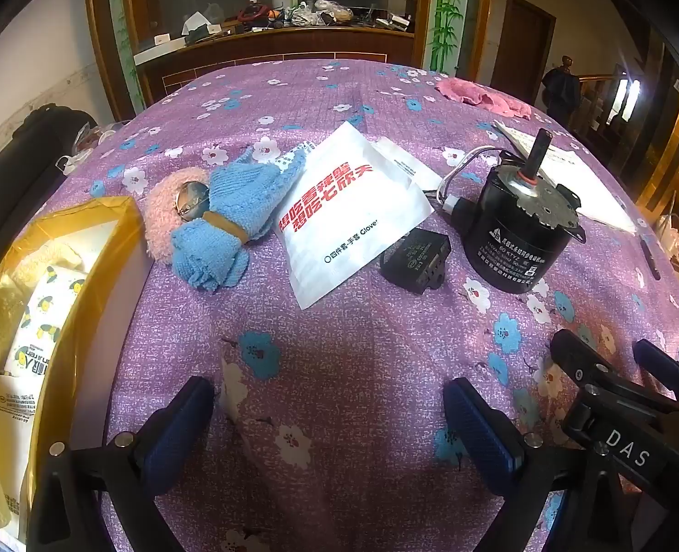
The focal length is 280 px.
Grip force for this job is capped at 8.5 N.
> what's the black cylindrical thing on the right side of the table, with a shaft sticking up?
an electric motor
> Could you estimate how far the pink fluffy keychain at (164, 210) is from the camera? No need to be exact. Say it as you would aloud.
thirteen centimetres
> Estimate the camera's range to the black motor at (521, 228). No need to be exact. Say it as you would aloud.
twelve centimetres
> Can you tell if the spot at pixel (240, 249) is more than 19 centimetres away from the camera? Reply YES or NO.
NO
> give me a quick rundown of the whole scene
A gripper is over a table covered with a purple floral cloth. On it are a blue and pink fluffy bundle, a white packet with red print, a small black block and a black motor, with an open yellow-edged box on the left. Behind the table there's a wooden cabinet with clutter on it and a staircase off to the right.
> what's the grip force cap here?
8.5 N
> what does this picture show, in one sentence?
A wide-angle view from a gripper facing a flower-patterned tablecloth with assorted household and electrical items on it, in a room with wooden furniture.
